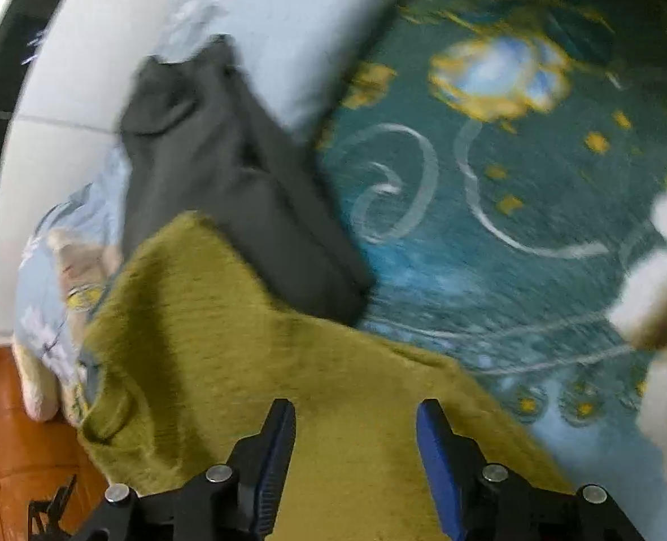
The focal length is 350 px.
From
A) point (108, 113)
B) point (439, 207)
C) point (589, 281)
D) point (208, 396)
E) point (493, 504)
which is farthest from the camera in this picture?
point (108, 113)

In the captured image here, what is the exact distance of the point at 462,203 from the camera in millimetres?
169

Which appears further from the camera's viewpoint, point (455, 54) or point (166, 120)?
point (166, 120)

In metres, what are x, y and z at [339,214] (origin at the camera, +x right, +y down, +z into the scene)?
(0.004, -0.038, 0.230)

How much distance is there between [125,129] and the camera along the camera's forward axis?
0.340 m

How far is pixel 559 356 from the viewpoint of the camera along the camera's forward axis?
0.403 ft

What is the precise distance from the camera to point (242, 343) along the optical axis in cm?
19.1

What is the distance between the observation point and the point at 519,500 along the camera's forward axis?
5.7 cm

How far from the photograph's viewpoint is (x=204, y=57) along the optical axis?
1.059ft

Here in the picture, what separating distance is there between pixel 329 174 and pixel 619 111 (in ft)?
0.620

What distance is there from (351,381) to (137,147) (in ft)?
1.212

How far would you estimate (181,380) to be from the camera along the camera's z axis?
0.216 meters

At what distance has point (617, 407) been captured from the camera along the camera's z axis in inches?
3.88

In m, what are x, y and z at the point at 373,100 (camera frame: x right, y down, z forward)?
(0.026, -0.121, 0.222)

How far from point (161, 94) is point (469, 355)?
0.392m

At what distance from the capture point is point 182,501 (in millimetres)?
61

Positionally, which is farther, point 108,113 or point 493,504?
point 108,113

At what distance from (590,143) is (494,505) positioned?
154 millimetres

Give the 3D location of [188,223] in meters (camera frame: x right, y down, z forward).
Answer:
(-0.086, -0.030, 0.194)

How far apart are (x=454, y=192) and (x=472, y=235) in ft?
0.088

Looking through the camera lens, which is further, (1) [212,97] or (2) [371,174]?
(1) [212,97]

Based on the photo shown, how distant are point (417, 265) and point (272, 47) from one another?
22.1 centimetres

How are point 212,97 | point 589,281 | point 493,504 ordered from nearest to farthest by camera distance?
point 493,504 → point 589,281 → point 212,97
